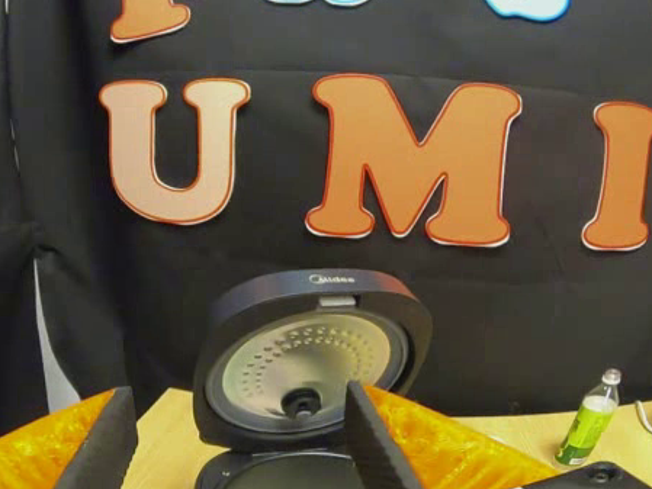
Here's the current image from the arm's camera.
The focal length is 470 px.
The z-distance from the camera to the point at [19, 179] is 89.9 centimeters.
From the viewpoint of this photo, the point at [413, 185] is 77.5 centimeters away.
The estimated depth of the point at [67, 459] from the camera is 9.4 centimeters.
